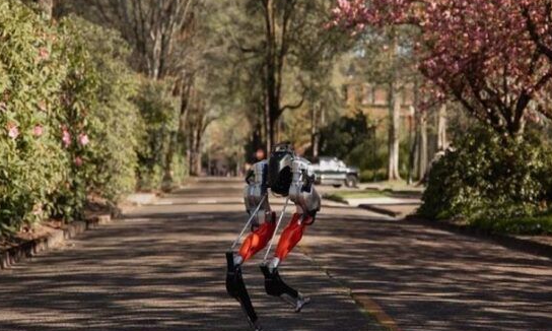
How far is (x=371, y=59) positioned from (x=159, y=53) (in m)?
10.8

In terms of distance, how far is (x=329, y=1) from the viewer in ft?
182

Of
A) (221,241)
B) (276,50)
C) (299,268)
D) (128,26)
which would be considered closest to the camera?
(299,268)

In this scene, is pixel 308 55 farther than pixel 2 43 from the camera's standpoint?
Yes

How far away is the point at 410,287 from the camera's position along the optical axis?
539 inches

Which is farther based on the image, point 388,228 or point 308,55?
point 308,55

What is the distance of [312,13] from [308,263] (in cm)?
4197

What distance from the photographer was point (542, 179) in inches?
1143

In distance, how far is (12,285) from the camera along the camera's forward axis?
14.5 meters

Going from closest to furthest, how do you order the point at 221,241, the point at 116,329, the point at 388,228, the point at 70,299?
the point at 116,329 → the point at 70,299 → the point at 221,241 → the point at 388,228

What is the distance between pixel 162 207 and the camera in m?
37.3

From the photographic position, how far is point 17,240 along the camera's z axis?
1954cm

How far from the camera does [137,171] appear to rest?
49.5 meters

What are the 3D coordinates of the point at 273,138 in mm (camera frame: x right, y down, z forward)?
(-140, -1486, 63277)

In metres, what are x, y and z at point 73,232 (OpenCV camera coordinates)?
(-4.27, 1.40, 24.16)

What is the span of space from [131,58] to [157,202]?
505 inches

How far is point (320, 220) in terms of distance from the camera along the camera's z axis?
1115 inches

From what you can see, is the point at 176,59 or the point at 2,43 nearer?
the point at 2,43

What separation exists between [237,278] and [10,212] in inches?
373

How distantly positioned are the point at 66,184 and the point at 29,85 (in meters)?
5.90

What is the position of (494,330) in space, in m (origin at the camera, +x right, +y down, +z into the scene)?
(1.95, 1.47, 10.22)

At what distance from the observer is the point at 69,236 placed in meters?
23.6

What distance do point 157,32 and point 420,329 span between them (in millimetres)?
43726
